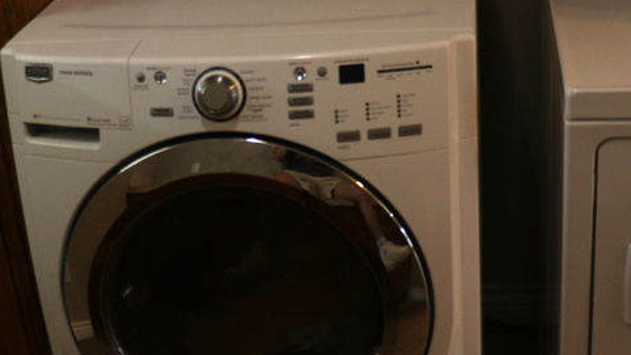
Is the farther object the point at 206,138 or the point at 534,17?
the point at 534,17

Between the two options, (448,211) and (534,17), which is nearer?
(448,211)

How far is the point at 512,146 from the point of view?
2.03m

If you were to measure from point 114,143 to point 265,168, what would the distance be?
0.20m

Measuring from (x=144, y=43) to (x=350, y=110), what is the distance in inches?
11.0

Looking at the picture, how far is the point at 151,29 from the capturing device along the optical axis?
1317 millimetres

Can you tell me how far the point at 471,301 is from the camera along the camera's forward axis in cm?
135

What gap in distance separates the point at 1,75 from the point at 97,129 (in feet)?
0.75

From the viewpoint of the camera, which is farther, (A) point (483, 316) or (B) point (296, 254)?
(A) point (483, 316)

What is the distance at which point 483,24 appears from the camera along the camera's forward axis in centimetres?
193

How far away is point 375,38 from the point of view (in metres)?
1.22

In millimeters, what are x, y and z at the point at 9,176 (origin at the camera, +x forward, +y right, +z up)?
(1535, -460, 3)

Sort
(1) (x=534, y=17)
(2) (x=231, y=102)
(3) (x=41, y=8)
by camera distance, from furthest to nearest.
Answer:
(1) (x=534, y=17), (3) (x=41, y=8), (2) (x=231, y=102)

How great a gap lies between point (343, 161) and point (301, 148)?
54 millimetres

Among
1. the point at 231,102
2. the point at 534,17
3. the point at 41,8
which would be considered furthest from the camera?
the point at 534,17

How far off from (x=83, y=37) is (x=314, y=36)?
0.31 meters

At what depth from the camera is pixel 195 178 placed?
1259mm

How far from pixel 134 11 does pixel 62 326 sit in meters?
0.45

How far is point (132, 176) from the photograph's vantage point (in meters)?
1.28

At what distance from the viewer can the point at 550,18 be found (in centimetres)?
149

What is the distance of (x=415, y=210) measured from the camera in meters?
1.26

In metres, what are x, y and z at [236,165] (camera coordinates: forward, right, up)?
(1.24, -0.10, 0.01)

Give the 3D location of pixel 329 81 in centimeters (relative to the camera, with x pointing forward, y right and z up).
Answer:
(120, 2, 12)
